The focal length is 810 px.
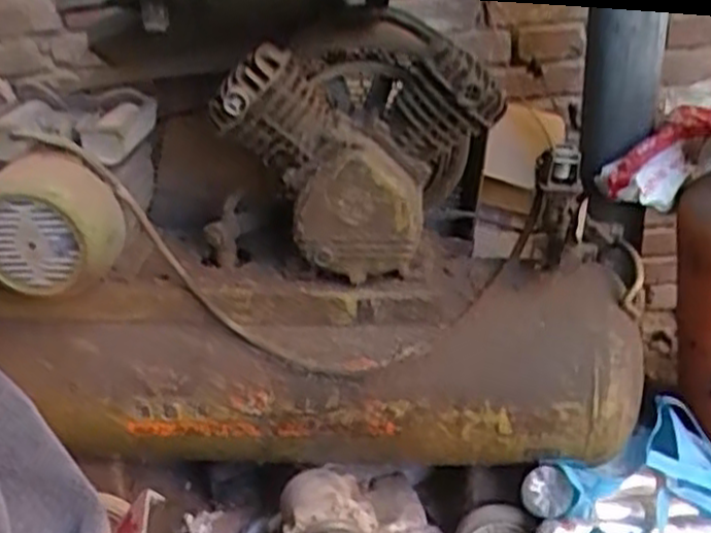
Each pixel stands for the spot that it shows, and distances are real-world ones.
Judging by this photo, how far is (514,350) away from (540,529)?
0.812ft

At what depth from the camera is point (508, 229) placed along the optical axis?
1223 millimetres

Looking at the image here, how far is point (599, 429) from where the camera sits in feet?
3.350

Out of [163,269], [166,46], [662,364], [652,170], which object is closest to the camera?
[166,46]

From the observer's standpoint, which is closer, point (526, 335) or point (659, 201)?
point (526, 335)

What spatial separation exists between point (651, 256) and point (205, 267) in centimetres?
91.1

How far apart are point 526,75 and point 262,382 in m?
0.548

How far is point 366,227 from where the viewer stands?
933 millimetres

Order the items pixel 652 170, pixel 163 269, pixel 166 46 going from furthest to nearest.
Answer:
pixel 652 170, pixel 163 269, pixel 166 46

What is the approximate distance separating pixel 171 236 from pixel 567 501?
625 millimetres

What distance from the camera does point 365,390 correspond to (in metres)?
1.003

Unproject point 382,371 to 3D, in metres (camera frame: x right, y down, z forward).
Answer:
(0.034, 0.130, 1.003)

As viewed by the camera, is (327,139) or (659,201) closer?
(327,139)

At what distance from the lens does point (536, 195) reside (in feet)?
3.580

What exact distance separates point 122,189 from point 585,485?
687mm

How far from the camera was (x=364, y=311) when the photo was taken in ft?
3.233

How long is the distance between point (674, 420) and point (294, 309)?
582mm

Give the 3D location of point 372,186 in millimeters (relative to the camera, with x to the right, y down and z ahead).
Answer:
(19, -90, 902)

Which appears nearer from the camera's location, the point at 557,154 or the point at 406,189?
the point at 406,189

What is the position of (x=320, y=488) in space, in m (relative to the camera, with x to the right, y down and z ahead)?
(-0.047, 0.299, 1.090)

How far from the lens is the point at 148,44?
87.1cm

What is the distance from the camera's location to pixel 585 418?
101.1cm

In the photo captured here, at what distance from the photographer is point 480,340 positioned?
101.6 centimetres
